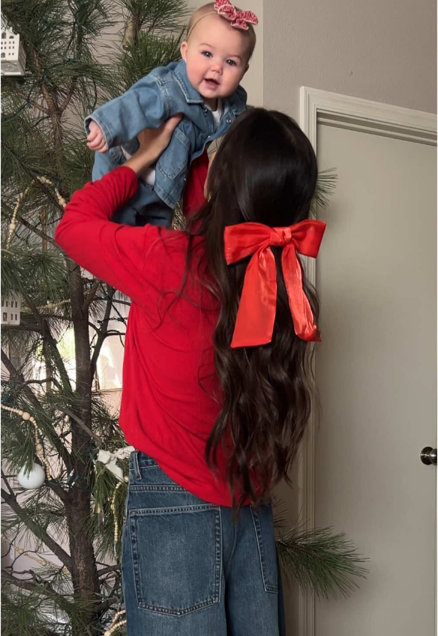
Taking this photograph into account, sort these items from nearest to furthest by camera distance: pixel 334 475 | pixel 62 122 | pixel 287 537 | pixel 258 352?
pixel 258 352, pixel 62 122, pixel 287 537, pixel 334 475

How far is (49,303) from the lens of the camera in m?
1.38

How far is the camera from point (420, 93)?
7.17 feet

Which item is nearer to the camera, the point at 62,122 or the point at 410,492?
the point at 62,122

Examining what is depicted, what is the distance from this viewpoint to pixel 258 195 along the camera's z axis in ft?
3.28

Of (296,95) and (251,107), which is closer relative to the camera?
(251,107)

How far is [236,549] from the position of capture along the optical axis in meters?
1.10

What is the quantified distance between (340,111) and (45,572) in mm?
1446

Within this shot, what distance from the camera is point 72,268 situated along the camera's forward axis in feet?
4.48

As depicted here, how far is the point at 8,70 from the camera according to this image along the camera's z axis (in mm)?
1293

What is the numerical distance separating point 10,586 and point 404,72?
180 cm

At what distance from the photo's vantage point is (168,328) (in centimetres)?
102

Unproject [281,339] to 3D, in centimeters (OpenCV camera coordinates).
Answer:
(10, 3, 106)

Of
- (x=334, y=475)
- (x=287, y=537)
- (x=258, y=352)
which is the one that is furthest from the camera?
(x=334, y=475)

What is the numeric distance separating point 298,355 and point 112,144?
0.43m

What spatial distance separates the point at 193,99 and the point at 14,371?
62 centimetres

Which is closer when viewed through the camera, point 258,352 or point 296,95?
point 258,352

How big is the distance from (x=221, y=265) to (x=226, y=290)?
0.04m

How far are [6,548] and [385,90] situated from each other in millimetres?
1695

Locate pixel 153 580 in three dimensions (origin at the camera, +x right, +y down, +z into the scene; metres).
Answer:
(-0.10, 0.39, 1.02)

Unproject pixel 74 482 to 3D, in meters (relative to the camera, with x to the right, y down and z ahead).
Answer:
(-0.28, 0.33, 1.37)

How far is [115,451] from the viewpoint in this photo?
4.45 feet

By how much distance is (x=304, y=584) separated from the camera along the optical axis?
1.78 meters
